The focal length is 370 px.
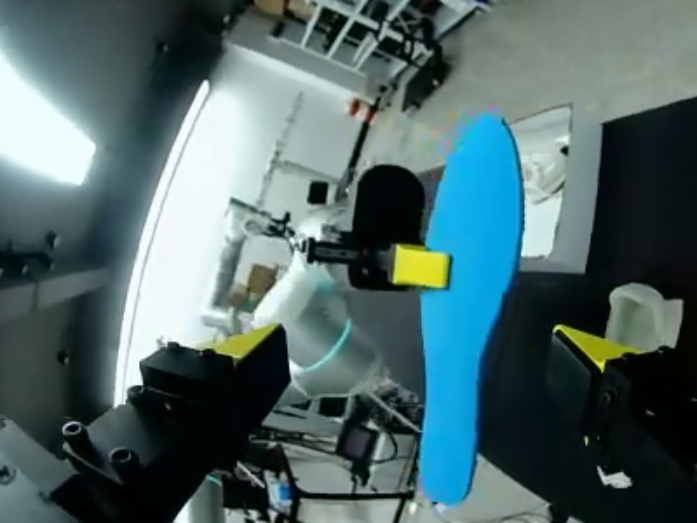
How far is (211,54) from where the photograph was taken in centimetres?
435.3

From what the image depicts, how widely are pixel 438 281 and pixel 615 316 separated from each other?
1.116 feet

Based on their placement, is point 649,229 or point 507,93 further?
point 507,93

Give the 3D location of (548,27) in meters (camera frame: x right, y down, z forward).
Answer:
(1.304, -1.572, 1.850)

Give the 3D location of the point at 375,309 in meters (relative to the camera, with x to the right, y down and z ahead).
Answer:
(0.094, 0.175, 1.341)

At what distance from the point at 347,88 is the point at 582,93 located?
3.97 m

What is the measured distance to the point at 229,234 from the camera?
1656 millimetres

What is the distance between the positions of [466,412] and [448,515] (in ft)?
6.68

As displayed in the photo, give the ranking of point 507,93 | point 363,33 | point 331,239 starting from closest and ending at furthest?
point 331,239 → point 507,93 → point 363,33

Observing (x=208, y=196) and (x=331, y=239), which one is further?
(x=208, y=196)

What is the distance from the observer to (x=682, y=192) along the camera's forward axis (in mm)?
371

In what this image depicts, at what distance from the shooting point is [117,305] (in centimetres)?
423.6

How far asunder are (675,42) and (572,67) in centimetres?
72.1

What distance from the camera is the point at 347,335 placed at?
449 millimetres

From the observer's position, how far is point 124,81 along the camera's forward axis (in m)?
3.48

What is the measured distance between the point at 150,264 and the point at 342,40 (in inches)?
159.65

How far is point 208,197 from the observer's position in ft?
14.91

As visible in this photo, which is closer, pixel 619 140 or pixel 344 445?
pixel 619 140

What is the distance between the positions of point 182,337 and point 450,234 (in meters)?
4.92

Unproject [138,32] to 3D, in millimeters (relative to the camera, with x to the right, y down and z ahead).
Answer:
(-2599, -2411, 3150)

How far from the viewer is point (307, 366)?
1.448 ft

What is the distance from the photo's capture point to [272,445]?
89.66 inches

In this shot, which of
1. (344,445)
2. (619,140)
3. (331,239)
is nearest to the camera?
(331,239)
